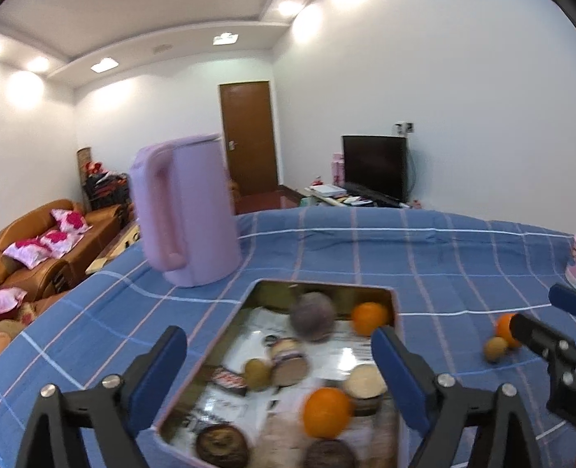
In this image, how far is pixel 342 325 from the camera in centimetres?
25.2

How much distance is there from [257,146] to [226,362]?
434.3cm

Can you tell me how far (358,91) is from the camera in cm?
192.7

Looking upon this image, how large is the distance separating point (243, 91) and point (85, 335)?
4.451 metres

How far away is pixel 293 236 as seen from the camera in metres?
0.430

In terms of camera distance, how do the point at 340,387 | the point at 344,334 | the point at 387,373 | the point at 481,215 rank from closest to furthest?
the point at 387,373 < the point at 340,387 < the point at 344,334 < the point at 481,215

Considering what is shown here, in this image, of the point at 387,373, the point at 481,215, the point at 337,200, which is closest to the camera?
the point at 387,373

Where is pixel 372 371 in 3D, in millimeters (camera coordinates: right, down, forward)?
(64, 100, 160)

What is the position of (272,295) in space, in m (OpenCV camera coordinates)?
(-0.018, 0.068, 0.276)

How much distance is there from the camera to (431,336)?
220 millimetres

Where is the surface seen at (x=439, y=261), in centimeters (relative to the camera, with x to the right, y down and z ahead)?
(24.4, 3.8, 35.0)

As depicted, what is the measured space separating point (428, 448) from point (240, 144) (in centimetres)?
442.4

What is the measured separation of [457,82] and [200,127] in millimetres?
3753

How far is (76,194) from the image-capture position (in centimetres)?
295.4

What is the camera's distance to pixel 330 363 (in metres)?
0.207

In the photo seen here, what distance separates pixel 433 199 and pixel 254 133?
3403 mm

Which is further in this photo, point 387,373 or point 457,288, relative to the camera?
point 457,288

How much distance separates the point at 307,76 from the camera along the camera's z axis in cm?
272.1

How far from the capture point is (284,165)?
4.293 m

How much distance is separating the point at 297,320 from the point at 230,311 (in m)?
0.101

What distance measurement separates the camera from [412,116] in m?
1.444

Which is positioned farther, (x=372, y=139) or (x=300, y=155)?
(x=300, y=155)

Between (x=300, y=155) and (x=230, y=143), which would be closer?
(x=300, y=155)
